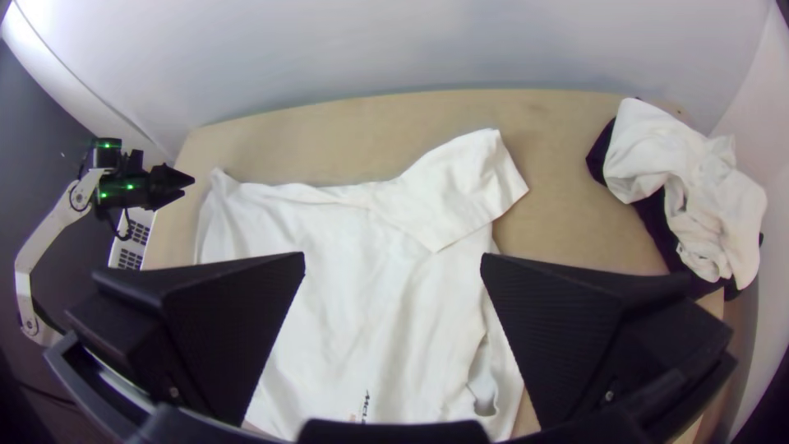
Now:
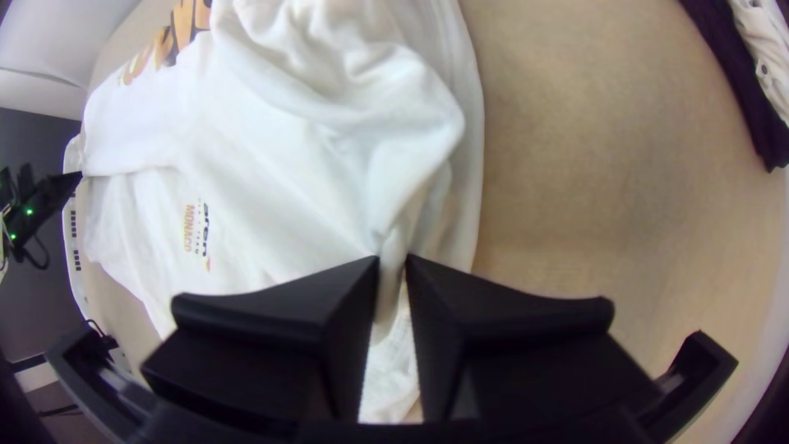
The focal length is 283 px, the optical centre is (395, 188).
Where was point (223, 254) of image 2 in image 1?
[361, 348]
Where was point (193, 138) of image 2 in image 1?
[346, 281]
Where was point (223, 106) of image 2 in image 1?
[373, 270]
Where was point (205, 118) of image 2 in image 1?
[356, 272]
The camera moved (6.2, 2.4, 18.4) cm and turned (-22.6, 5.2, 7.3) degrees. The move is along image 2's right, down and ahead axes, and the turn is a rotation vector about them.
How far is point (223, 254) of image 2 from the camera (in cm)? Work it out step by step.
Match in image 1: (361, 348)
Lens distortion: too large to triangulate
Depth ≈ 16.0 cm
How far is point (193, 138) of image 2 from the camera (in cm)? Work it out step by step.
Match in image 1: (346, 281)
Lens distortion: too large to triangulate
Depth ≈ 16.7 cm
